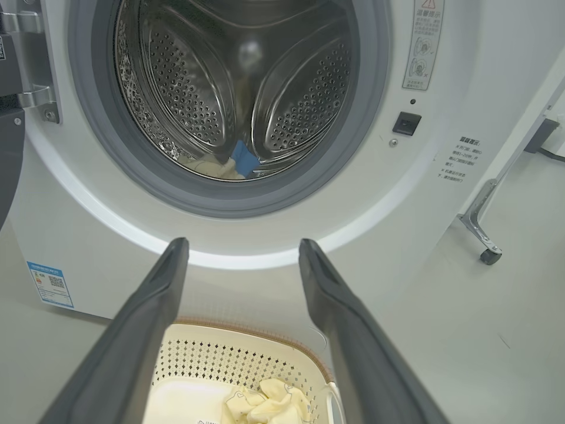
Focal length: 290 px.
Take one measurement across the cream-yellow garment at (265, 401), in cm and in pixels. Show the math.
Physical size ≈ 12.7 cm
Opposite edges: (225, 401), (308, 401)
Size in pixels = 308 − 225 = 83 px
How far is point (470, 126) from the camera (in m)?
0.273
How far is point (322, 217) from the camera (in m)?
0.368
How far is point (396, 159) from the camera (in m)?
0.314
